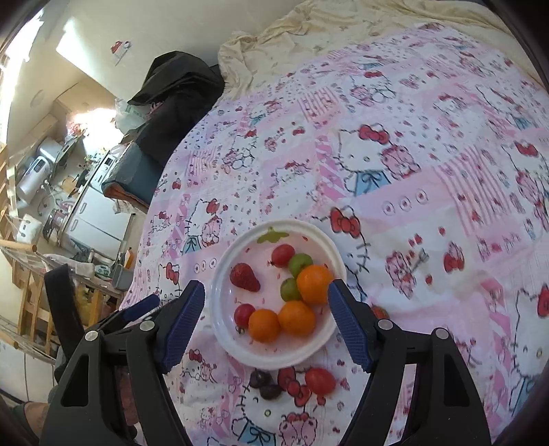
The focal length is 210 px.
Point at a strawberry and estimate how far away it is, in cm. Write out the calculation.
Position in the image: (244, 277)
Opposite edges: (230, 271), (258, 281)
Apparent size = √((258 - 230)² + (281 - 271)²) = 30 px
Actual size ≈ 4.1 cm
Depth = focal length × actual size / apparent size = 210 × 4.1 / 30 = 28.7 cm
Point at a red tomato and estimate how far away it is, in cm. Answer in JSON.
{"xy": [319, 381], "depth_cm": 16.6}
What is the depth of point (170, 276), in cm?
37.2
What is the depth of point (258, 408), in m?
0.186
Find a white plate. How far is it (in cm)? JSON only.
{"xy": [219, 274], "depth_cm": 31.3}
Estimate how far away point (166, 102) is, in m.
0.794
